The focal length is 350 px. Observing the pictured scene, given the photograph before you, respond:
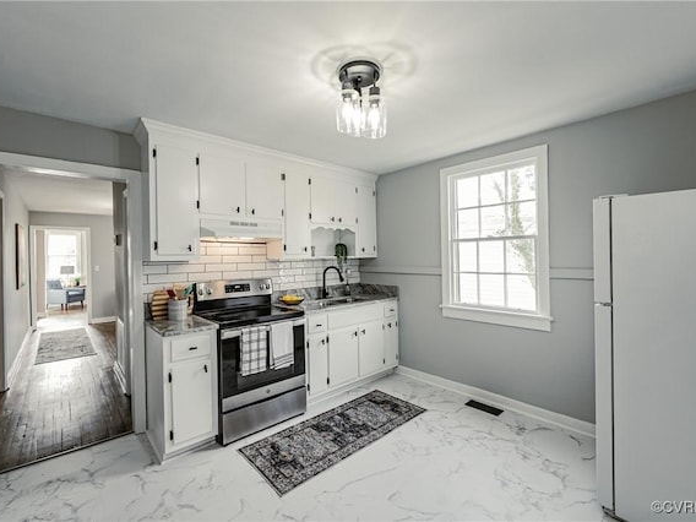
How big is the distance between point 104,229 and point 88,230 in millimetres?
326

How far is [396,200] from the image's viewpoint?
14.0 ft

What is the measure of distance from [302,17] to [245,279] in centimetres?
250

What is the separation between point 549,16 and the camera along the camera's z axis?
1608 millimetres

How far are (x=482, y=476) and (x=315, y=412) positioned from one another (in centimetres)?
150

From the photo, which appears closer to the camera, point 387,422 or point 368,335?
point 387,422

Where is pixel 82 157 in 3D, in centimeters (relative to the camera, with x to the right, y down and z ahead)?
(-204, -80, 262)

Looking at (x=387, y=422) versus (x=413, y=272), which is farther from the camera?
(x=413, y=272)

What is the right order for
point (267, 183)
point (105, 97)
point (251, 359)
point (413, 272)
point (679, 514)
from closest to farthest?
point (679, 514), point (105, 97), point (251, 359), point (267, 183), point (413, 272)

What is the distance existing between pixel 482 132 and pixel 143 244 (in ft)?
9.89

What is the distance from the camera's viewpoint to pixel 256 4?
1443 mm

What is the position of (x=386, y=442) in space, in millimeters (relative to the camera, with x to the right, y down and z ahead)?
(294, 1413, 2725)

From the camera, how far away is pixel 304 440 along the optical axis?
2.74 m

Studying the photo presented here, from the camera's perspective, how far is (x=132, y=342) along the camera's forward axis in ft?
9.34

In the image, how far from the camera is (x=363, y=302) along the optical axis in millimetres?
3891

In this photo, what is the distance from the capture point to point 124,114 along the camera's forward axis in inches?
97.5

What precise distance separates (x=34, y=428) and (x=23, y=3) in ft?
10.7

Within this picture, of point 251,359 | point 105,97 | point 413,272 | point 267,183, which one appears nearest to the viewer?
point 105,97

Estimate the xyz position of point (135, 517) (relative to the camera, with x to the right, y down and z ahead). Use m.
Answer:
(-1.21, 1.46, 1.94)

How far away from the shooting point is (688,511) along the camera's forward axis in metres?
1.77

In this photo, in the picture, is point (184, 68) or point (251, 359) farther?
point (251, 359)

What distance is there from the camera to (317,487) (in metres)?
2.21

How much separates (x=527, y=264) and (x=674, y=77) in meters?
1.59
